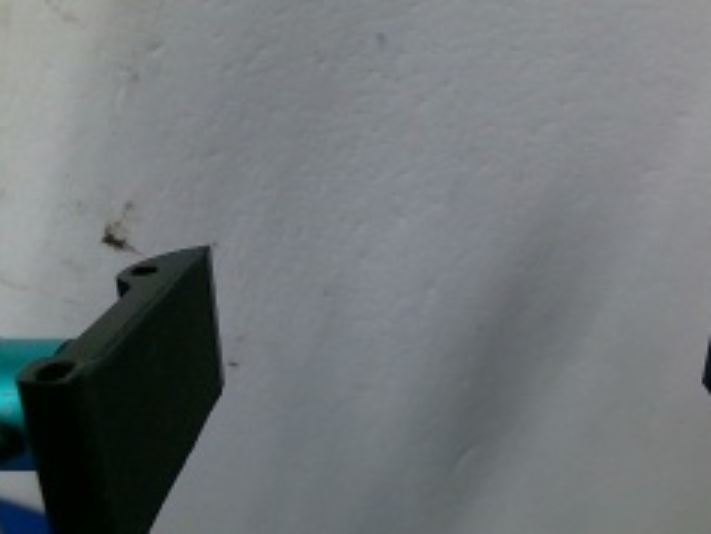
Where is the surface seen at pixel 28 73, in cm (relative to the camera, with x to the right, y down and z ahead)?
(-7.7, -4.6, 16.1)

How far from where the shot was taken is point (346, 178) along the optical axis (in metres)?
0.16

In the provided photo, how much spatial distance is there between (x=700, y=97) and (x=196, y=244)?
0.12m

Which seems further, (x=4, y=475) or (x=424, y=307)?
(x=4, y=475)

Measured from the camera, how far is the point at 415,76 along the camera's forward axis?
0.485ft

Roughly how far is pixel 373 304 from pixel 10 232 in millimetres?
94

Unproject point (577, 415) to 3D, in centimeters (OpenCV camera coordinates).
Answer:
(5.7, 3.8, 16.4)

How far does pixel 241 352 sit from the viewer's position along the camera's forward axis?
17.2cm

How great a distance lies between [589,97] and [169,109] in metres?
0.10

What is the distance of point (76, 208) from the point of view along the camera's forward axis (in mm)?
168

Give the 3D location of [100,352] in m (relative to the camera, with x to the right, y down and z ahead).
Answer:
(-0.027, 0.009, 0.072)

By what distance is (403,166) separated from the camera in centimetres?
15.3

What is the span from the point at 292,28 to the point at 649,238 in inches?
3.79

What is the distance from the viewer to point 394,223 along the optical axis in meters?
0.16

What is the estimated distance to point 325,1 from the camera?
146 mm

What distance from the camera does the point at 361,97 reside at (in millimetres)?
151

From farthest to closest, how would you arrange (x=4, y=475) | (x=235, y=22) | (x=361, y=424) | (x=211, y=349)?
(x=4, y=475) > (x=361, y=424) > (x=235, y=22) > (x=211, y=349)

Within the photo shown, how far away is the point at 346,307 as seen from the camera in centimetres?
16.5

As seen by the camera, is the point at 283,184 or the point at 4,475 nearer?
the point at 283,184

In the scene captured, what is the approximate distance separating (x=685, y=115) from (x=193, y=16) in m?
0.11

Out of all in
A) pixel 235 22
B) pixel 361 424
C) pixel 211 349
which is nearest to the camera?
pixel 211 349

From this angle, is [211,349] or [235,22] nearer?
[211,349]
